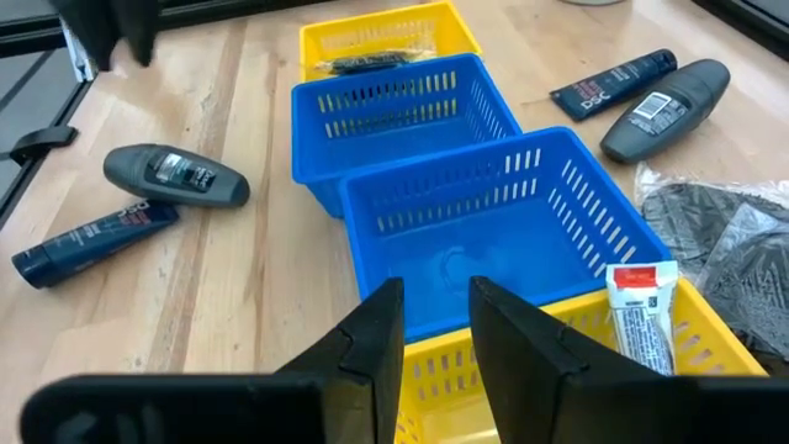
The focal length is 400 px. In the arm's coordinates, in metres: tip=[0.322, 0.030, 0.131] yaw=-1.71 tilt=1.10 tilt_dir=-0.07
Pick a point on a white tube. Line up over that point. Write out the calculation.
White tube: at (641, 323)
Where the gripper would land: (449, 425)
Gap right in the picture ≈ 0.088 m
Gap up in the picture ≈ 0.023 m
Picture right, in the arm's axes = (cos(yaw), sin(yaw)) = (cos(-1.71), sin(-1.71)) = (-0.139, -0.990)
Picture up, in the arm's axes = (-sin(yaw), cos(yaw)) = (0.990, -0.139)
Move = gap right * picture right + gap up * picture up = 0.088 * (-0.139, -0.990) + 0.023 * (0.990, -0.139) = (0.011, -0.090) m
Target = tip + move = (0.322, 0.030) + (0.011, -0.090) = (0.333, -0.060) m
Length of the move = sqrt(0.011^2 + (-0.090)^2) = 0.091 m
Lined up before the move (within 0.02 m)? 0.091 >= 0.02, so no
